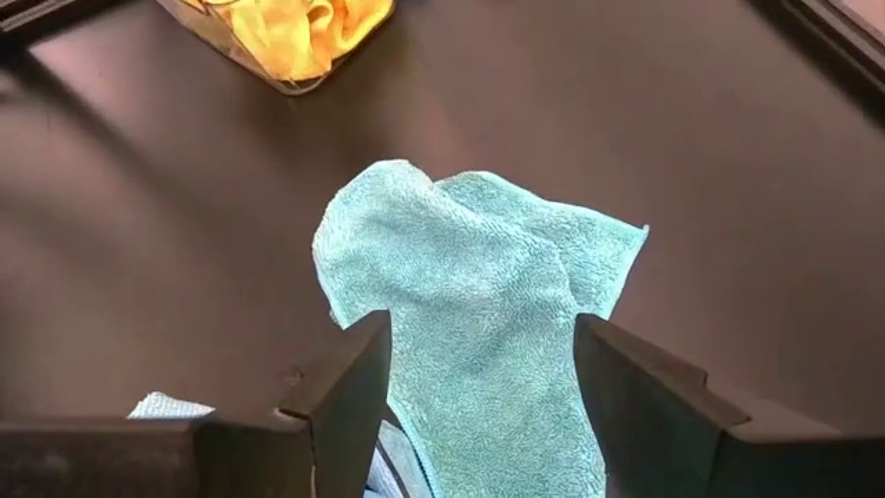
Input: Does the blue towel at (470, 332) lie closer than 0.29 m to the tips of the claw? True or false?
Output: true
